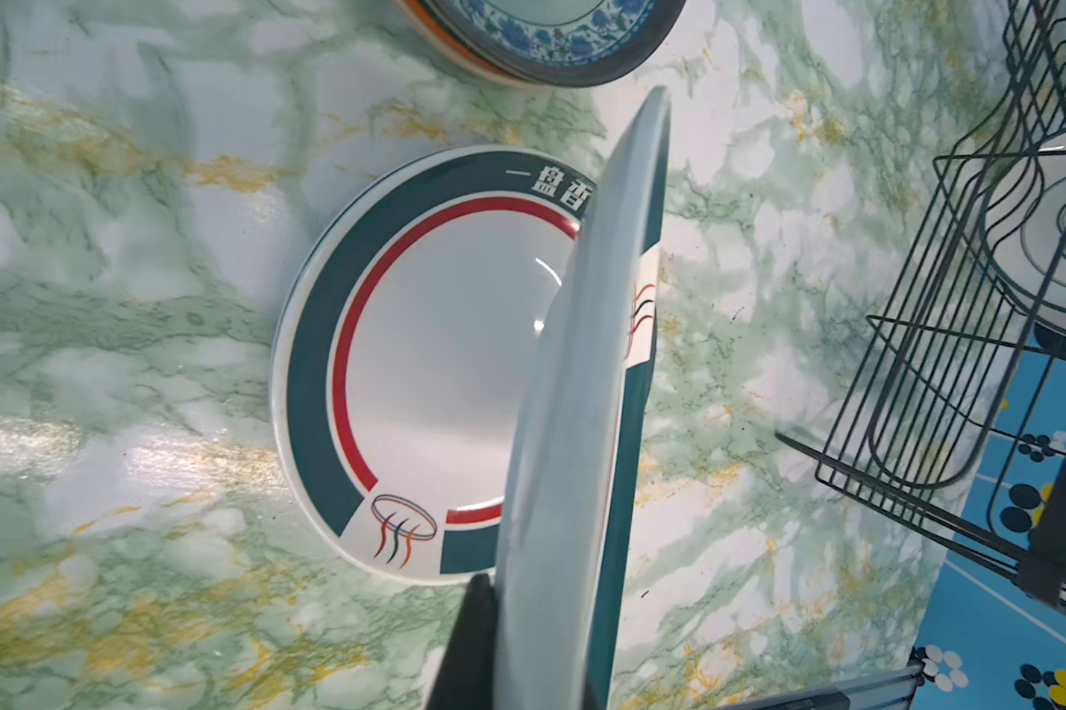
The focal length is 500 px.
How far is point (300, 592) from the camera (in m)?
0.217
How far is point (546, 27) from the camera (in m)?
0.186
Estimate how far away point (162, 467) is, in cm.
18.2
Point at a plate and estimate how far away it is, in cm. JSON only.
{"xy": [430, 277], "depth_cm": 21.1}
